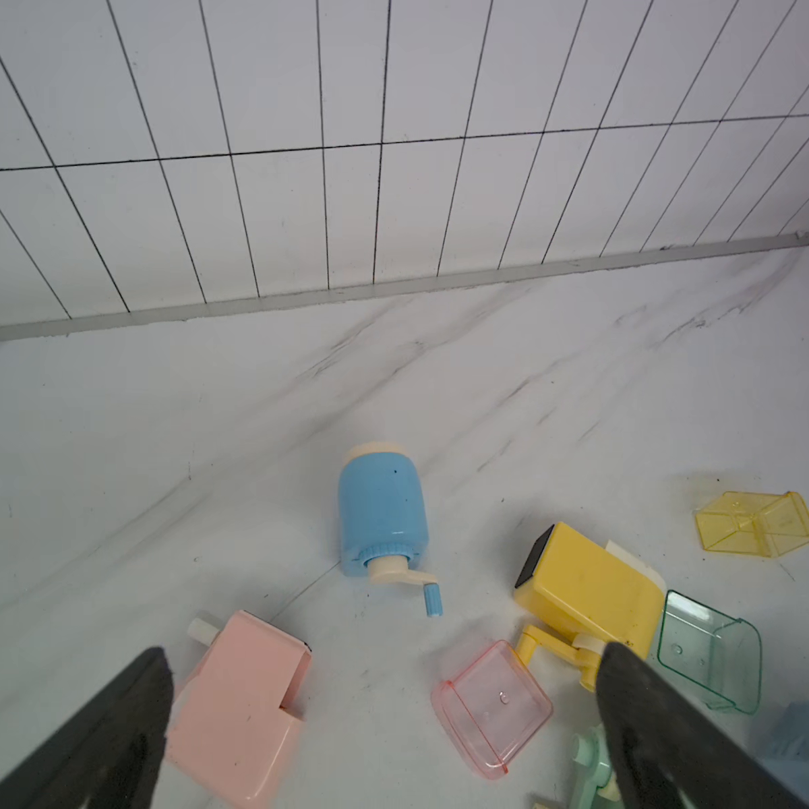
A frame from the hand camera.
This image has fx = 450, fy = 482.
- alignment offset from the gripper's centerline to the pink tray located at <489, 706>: right: 2.9 inches, then down: 7.3 inches
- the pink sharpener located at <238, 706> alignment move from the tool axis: left: 2.7 inches, then down: 6.2 inches
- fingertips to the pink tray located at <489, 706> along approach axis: 4.1 inches
